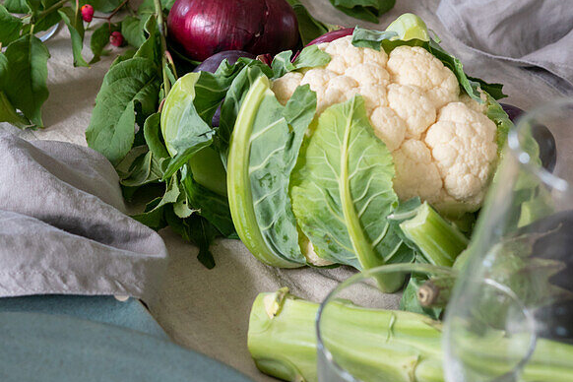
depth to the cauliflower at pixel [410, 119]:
797 millimeters
